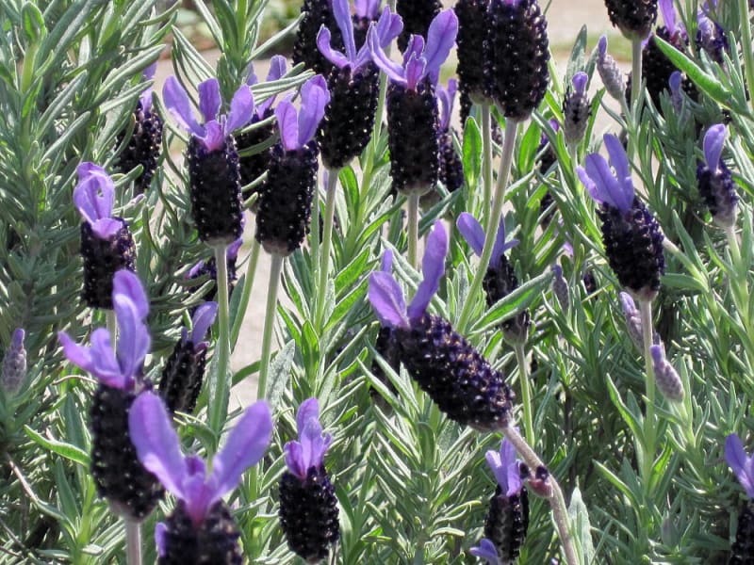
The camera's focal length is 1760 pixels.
Can I get the width of the purple petal at (157, 443) in cm?
0.7 cm.
How long does the purple petal at (157, 443) measure from end to end in cm?
1.9 cm.
I'd like the distance from the camera to the dark flower bud cone at (119, 457). (in cm)
33.4 cm.
How long is the dark flower bud cone at (119, 457), as best you can tell in cm?
2.7 cm.
Depth of the green stem at (491, 223) from the viewer in cm?
42.6 cm.
